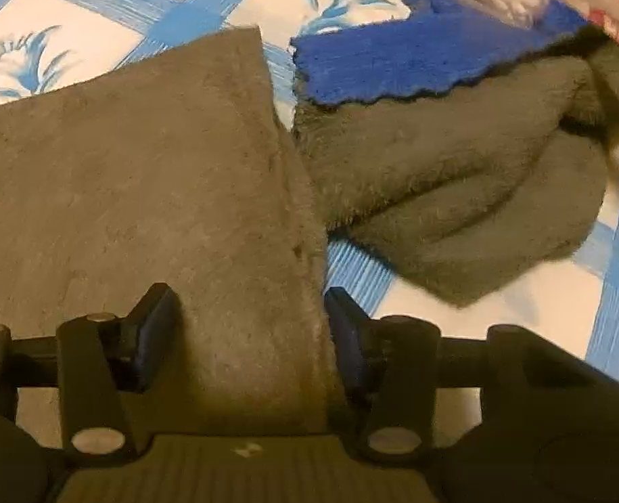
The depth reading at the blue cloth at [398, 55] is 18 centimetres.
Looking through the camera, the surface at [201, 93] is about 17 centimetres away.
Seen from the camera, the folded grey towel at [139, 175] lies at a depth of 16 centimetres.
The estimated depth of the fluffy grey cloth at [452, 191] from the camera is 16 centimetres.
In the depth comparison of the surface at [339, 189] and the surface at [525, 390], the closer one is the surface at [525, 390].
